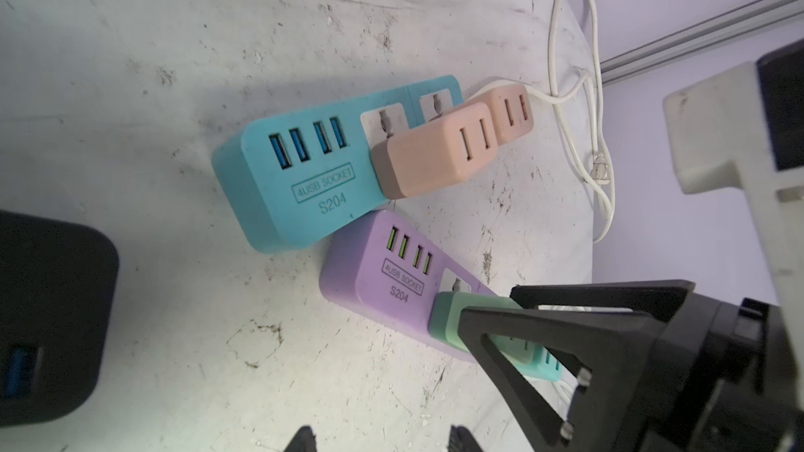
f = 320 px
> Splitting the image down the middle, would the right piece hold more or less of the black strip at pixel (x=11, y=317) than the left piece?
Less
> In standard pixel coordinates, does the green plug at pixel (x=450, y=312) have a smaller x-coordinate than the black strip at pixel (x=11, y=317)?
No
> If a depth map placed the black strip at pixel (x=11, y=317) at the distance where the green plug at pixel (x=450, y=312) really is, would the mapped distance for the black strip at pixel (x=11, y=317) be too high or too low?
Too high
